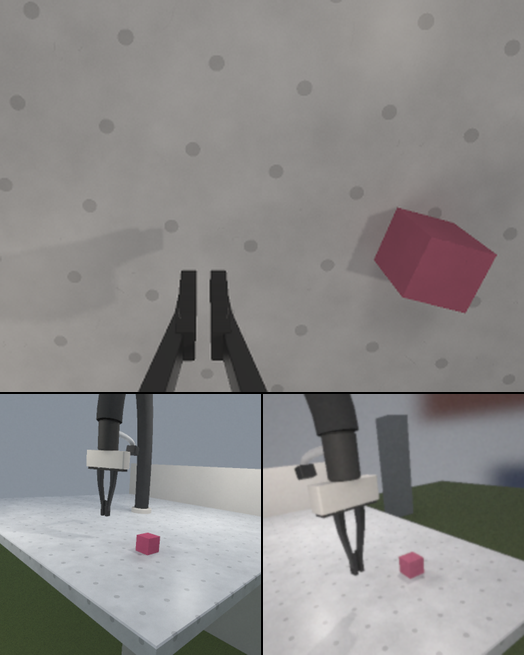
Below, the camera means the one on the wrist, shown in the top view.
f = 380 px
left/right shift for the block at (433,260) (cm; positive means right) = 12.5
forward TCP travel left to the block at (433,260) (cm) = 2.3
